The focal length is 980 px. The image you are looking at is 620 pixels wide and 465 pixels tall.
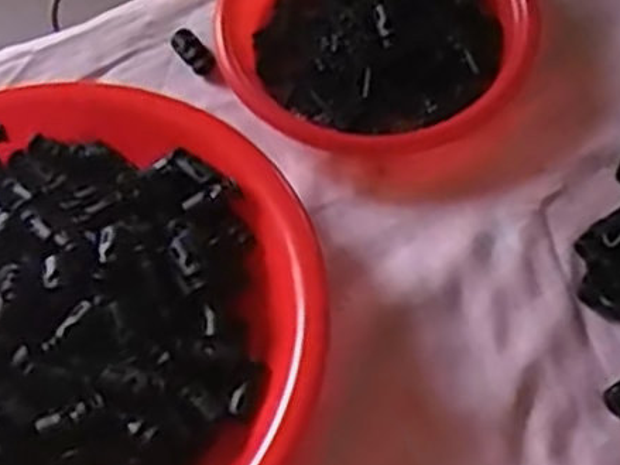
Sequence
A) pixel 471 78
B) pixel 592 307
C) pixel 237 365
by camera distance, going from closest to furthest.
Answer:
pixel 237 365
pixel 592 307
pixel 471 78

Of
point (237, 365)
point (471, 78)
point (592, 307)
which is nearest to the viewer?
point (237, 365)

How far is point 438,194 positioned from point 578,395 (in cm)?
11.6

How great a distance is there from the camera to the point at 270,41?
518mm

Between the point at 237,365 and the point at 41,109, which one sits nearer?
the point at 237,365

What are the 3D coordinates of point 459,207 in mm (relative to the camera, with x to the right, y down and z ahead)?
(72, -12, 476)

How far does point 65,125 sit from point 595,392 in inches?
10.90

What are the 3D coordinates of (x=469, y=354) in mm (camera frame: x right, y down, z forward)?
(71, 54, 437)

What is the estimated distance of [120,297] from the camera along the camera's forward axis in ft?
1.358

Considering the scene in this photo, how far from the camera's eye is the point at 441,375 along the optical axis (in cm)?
43.2

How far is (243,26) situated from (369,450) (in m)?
0.237

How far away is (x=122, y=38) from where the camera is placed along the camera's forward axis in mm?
533

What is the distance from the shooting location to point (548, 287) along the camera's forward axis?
0.453 metres

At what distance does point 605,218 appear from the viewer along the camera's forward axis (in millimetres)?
466

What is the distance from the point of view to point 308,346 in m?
0.410

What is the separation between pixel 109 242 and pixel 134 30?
156mm

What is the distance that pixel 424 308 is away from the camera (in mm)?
445

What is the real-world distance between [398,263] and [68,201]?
6.27 inches

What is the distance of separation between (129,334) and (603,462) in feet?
0.679

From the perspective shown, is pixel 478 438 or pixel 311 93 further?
pixel 311 93

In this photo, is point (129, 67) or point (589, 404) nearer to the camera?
point (589, 404)

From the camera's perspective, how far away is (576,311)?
17.62 inches

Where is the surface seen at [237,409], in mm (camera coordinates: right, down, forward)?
(-30, 73, 403)
